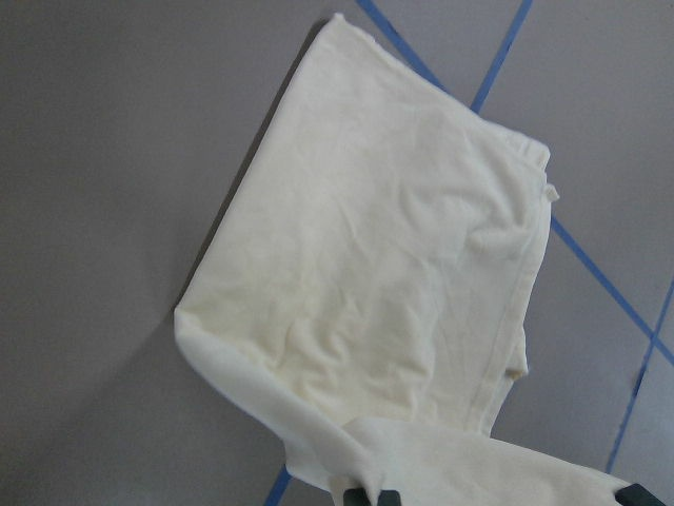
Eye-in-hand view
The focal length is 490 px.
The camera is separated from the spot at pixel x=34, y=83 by 24 cm.
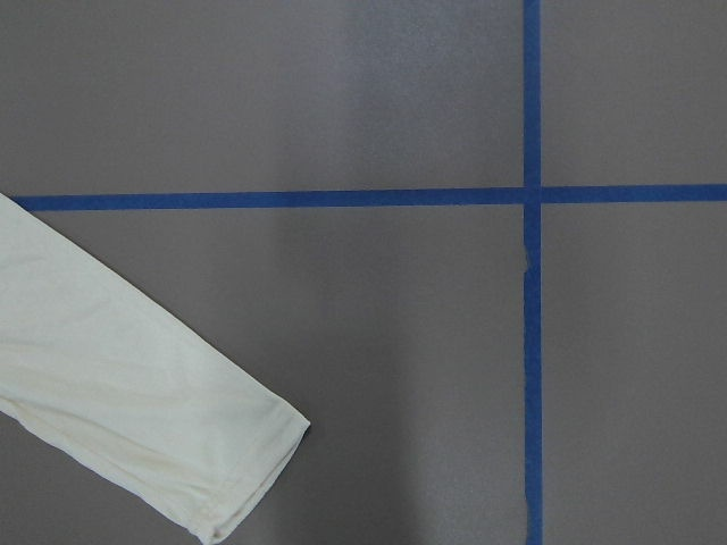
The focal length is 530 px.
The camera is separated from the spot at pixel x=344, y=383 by 33 cm.
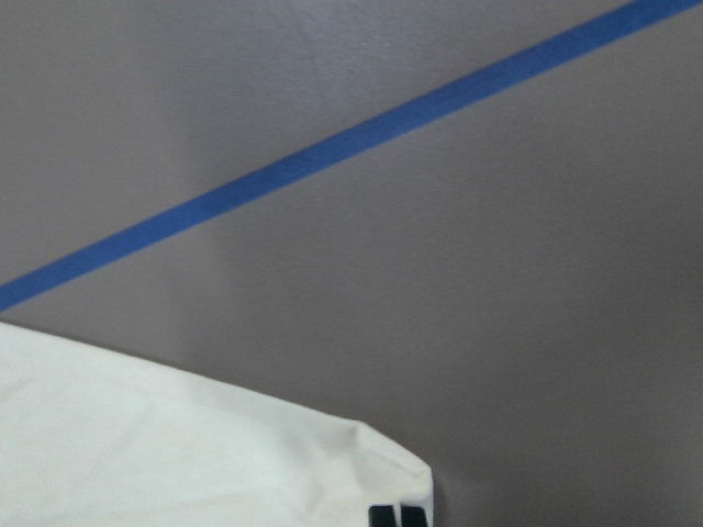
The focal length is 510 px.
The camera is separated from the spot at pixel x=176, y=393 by 20 cm.
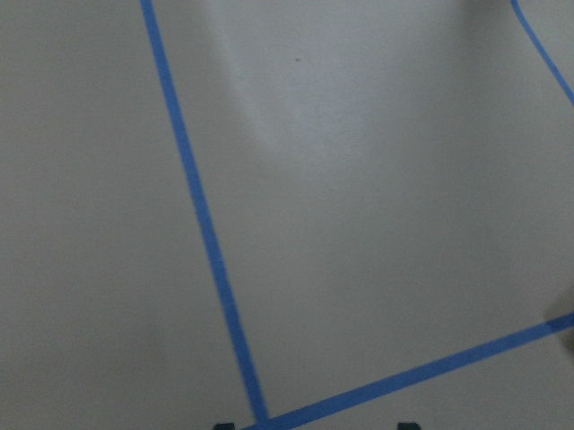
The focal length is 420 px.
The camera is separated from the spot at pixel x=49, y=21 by 35 cm.
